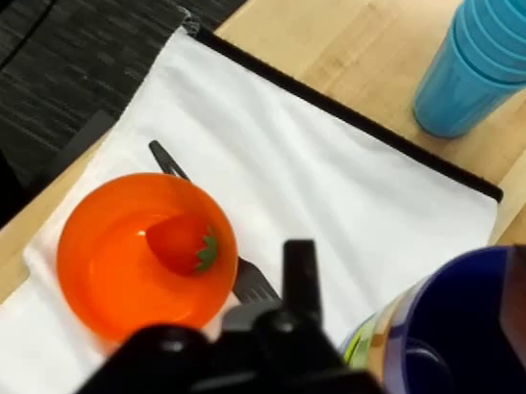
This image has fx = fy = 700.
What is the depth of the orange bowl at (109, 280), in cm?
46.2
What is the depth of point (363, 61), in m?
0.598
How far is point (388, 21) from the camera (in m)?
0.614
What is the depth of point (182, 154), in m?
0.545
